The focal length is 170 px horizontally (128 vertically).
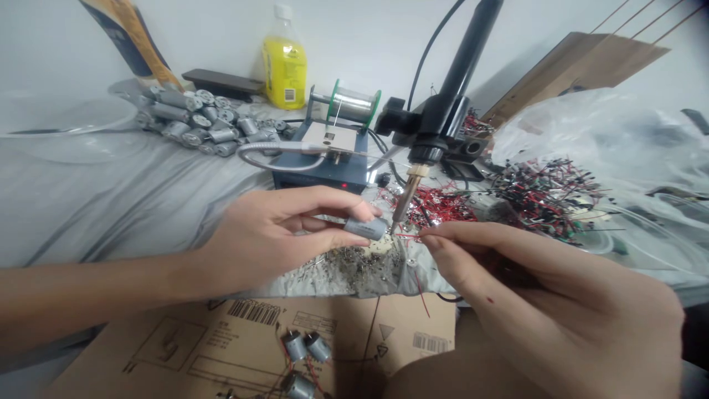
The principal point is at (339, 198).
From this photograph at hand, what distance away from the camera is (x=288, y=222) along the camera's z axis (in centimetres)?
15.2

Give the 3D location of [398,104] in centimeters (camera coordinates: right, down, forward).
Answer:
(3.8, -8.1, 11.3)

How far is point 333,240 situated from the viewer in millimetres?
130

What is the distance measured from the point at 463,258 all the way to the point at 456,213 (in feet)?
0.738

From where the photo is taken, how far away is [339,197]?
0.365ft

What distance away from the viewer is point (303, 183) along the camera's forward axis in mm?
216

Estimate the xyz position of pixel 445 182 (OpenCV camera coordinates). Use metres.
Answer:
(0.216, -0.043, 0.356)

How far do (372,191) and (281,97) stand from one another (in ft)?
1.187

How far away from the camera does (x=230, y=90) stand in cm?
41.3

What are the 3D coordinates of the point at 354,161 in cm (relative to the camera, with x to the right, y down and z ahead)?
(2.0, -6.5, 23.3)

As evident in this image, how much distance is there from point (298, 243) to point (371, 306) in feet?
0.946

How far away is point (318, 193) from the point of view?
0.106 m

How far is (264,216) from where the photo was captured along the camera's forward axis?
4.04 inches

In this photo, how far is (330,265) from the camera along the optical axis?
199mm

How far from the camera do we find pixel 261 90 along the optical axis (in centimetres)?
41.8
